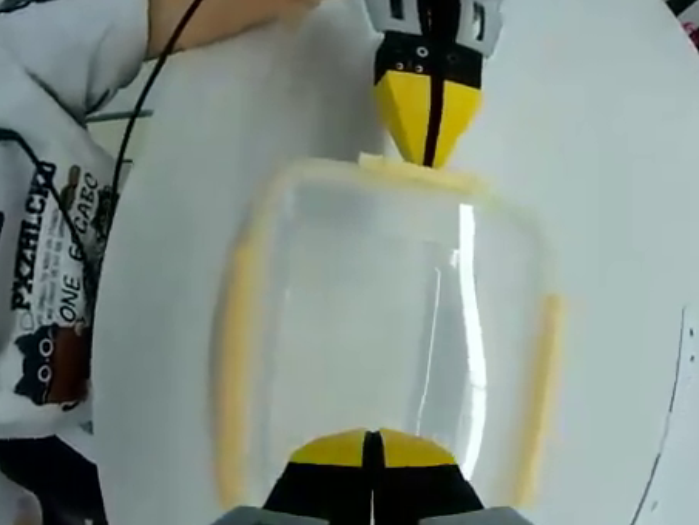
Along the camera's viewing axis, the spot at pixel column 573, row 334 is 200 mm out.
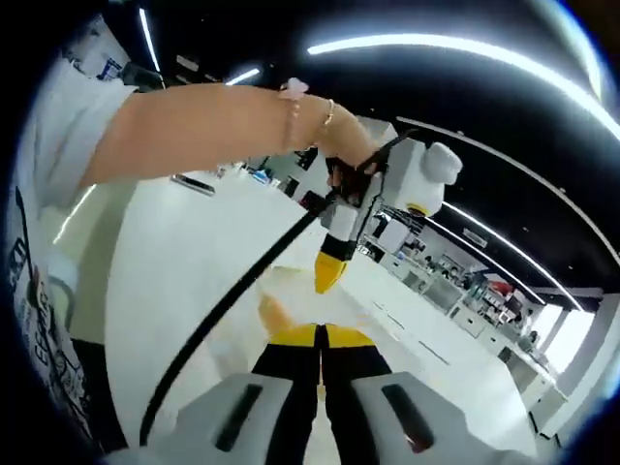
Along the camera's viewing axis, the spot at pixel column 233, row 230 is 406 mm out.
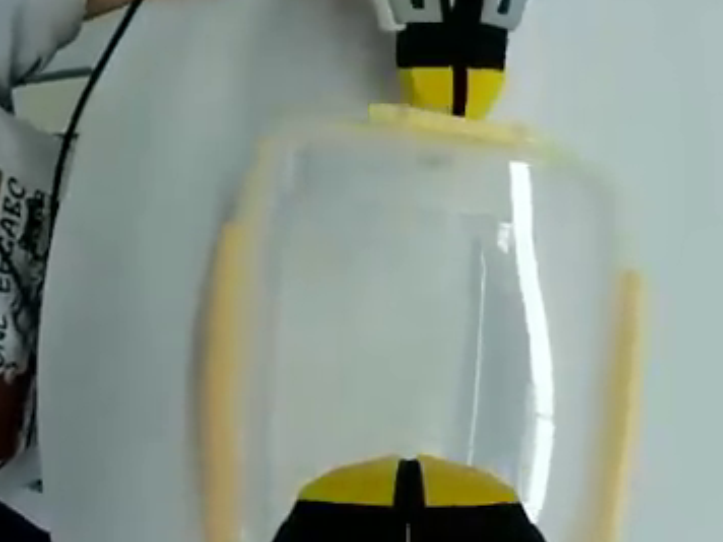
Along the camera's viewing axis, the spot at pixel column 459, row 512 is 75 mm out.
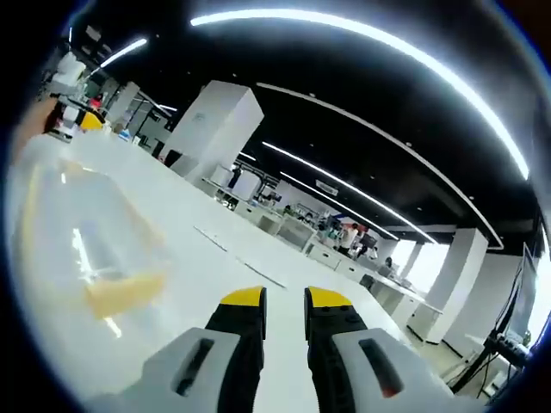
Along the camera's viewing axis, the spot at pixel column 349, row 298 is 559 mm out.
